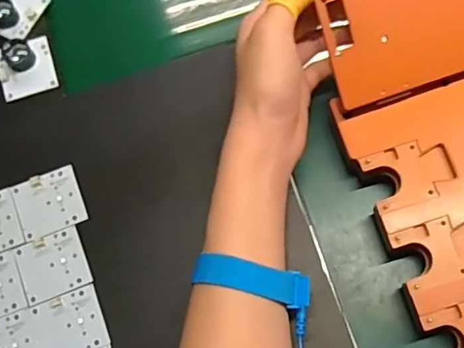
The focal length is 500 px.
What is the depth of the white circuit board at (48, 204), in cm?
35.6
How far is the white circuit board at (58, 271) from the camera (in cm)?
34.6
